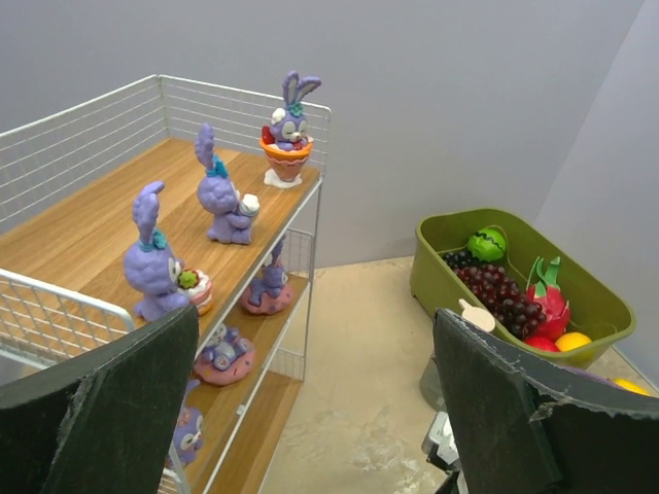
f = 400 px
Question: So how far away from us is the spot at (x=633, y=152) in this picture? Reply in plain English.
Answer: From where the picture was taken, the spot at (x=633, y=152) is about 81.4 cm away.

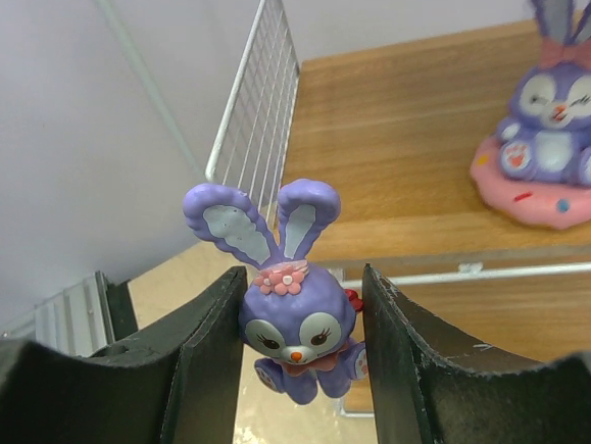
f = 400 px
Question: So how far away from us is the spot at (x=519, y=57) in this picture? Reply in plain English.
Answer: From where the picture was taken, the spot at (x=519, y=57) is about 25.0 cm away.

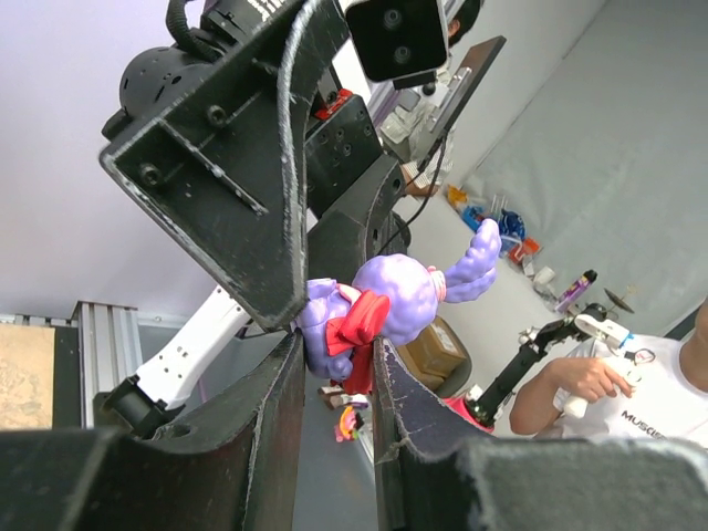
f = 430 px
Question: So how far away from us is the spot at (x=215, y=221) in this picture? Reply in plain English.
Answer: From where the picture was taken, the spot at (x=215, y=221) is about 13.2 cm away.

